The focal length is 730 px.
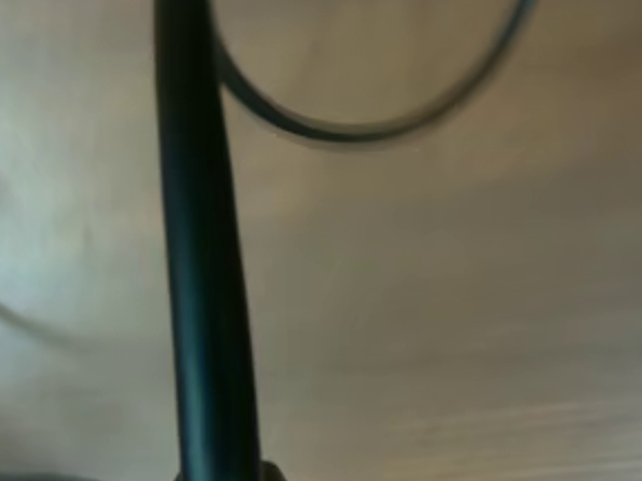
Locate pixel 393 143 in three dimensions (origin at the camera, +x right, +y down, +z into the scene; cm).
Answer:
(3.5, -4.8, 36.3)

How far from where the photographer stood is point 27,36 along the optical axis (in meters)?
0.373

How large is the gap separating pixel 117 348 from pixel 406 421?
157mm

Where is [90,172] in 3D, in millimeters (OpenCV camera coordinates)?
(-124, -37, 377)

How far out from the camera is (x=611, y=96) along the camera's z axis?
0.353 metres

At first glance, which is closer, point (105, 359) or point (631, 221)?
point (631, 221)

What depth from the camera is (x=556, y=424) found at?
369mm

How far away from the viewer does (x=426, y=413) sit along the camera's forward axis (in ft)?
1.226

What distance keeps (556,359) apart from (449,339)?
5.1cm

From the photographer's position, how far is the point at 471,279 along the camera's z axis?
36.6 cm

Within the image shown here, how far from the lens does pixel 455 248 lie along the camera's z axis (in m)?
0.365

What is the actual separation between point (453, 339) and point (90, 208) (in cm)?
20.0

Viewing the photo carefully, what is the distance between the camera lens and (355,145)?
0.364 metres

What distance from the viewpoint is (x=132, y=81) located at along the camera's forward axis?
0.371 metres

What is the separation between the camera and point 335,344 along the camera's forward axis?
37.4cm

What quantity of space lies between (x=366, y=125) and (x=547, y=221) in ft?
0.320

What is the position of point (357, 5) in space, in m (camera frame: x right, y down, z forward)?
(0.017, -0.116, 0.358)

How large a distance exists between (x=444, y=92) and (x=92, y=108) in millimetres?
181

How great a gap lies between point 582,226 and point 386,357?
0.113 m
